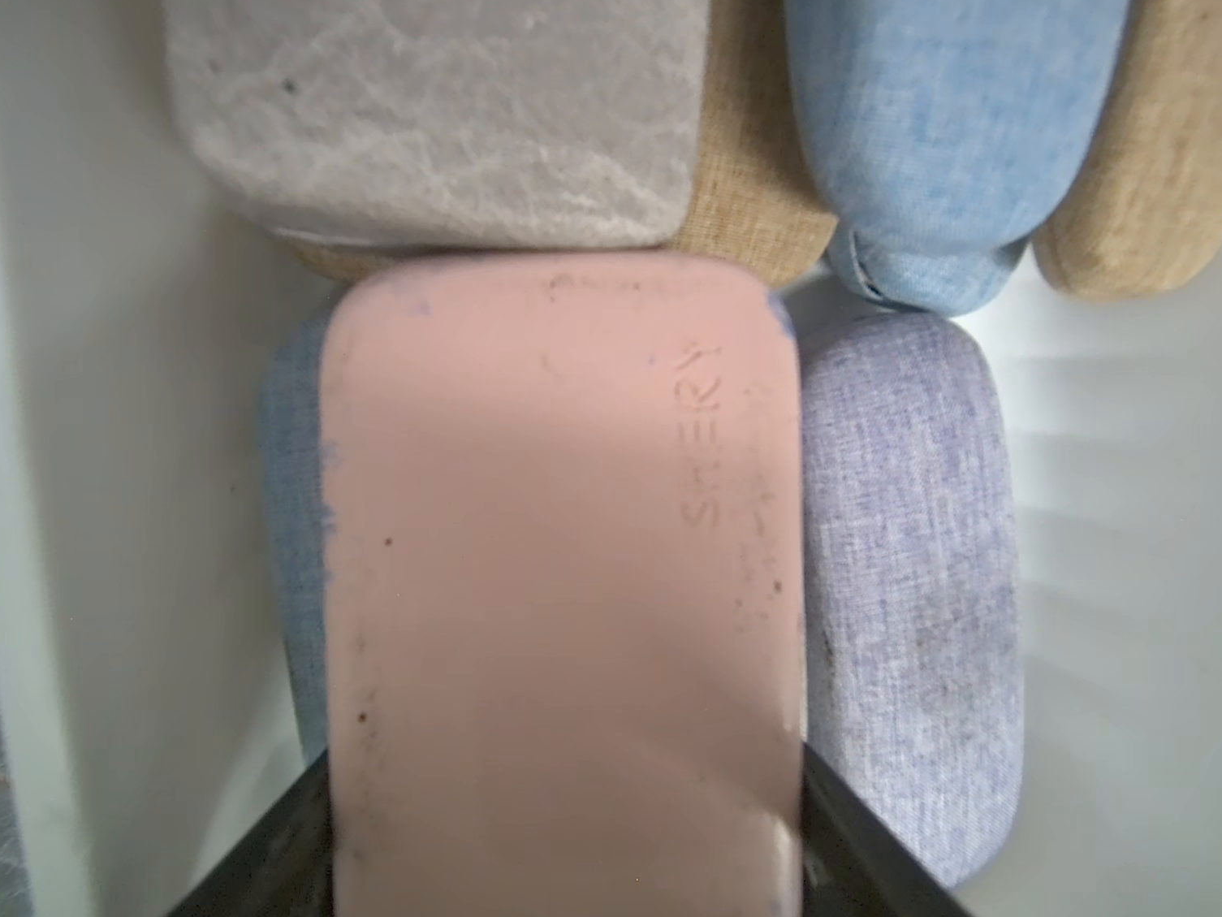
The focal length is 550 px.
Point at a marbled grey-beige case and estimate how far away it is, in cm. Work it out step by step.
Pixel: (411, 100)
Opposite edges: (174, 103), (700, 103)
Span in the image = 700 − 174 = 526 px
Physical span ≈ 6.4 cm
Depth = focal length × physical span / span in the image = 550 × 6.4 / 526 = 6.7 cm
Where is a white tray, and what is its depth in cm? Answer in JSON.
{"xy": [49, 123], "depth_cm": 6.6}
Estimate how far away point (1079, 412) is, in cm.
16.8
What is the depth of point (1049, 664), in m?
0.177
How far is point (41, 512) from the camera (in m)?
0.067
